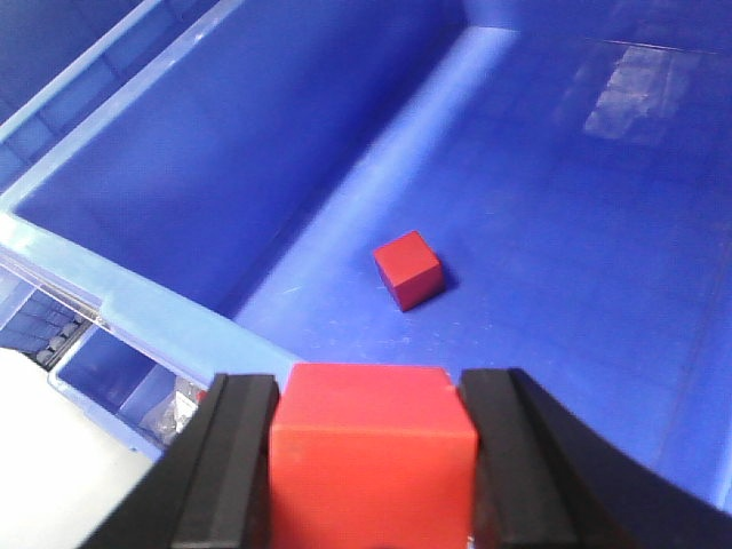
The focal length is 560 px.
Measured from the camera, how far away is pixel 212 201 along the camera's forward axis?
0.411 meters

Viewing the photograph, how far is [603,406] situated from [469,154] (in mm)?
237

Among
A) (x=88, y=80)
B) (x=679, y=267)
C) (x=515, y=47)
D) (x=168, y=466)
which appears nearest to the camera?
(x=168, y=466)

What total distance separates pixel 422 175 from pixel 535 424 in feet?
1.309

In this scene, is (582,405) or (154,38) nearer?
(582,405)

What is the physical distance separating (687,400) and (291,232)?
305 mm

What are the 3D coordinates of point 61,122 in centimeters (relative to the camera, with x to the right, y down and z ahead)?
(-21.6, -9.5, 40.2)

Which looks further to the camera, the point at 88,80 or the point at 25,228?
the point at 88,80

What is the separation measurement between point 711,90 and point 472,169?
0.198 meters

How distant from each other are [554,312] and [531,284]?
27mm

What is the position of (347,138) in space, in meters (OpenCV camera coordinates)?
(-0.017, -0.107, 0.513)

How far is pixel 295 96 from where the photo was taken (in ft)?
1.460

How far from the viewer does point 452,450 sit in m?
0.089

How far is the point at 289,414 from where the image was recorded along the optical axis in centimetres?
9.2

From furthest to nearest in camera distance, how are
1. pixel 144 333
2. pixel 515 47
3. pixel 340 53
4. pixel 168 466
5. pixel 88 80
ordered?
1. pixel 515 47
2. pixel 340 53
3. pixel 88 80
4. pixel 144 333
5. pixel 168 466

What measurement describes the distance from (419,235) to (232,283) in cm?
15.7

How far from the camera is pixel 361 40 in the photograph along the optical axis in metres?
0.489

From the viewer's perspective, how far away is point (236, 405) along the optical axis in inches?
3.86

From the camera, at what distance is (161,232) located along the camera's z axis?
1.266ft

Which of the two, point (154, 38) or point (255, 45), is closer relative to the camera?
point (255, 45)

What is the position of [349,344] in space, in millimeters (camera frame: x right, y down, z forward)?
(-12, 63, 396)

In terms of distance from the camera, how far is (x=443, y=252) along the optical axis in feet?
1.390

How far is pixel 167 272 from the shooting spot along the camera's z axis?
0.399 meters
